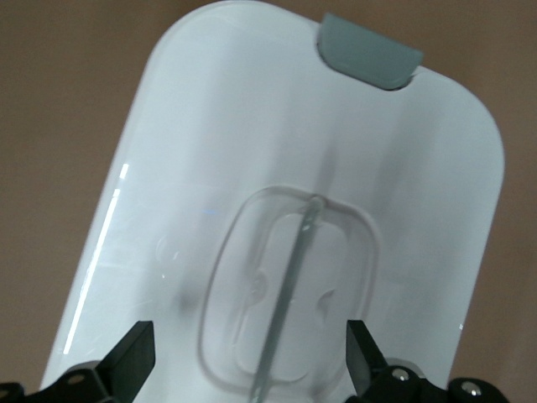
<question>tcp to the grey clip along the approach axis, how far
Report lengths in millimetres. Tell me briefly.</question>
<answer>Roughly 74 millimeters.</answer>
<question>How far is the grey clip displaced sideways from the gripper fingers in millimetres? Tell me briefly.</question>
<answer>68 millimeters right, more or less.</answer>
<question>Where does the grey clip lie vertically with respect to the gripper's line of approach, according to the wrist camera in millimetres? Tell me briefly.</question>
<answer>Nudge it 163 millimeters up.</answer>
